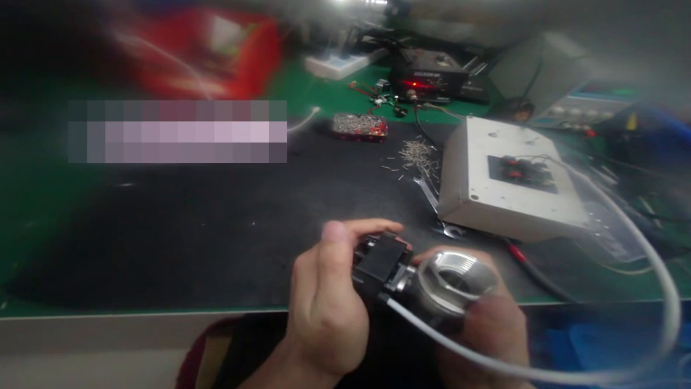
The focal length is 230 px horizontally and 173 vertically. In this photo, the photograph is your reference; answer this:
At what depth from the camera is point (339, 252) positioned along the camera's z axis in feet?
0.481

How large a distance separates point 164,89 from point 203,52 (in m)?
0.121

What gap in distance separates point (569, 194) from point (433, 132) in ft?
0.755

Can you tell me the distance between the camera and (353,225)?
189 mm

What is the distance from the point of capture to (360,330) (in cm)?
14.9

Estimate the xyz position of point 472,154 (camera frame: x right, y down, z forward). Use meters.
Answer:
(0.155, -0.065, 0.270)

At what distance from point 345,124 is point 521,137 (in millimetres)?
257

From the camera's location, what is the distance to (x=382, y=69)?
495 mm

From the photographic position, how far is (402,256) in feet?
0.580

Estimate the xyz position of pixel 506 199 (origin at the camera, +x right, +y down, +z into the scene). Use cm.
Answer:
(16.3, 0.7, 23.3)

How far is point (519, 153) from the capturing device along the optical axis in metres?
0.281

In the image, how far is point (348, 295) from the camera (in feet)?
0.472

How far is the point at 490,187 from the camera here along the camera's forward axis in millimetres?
241

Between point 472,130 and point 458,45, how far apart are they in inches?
24.41

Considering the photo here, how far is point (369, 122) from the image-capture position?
1.225 ft

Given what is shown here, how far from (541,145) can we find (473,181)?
156 mm

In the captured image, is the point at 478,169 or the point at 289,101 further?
the point at 289,101

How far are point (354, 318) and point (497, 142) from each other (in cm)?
30.7

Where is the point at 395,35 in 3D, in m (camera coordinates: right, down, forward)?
(0.157, -0.656, 0.628)
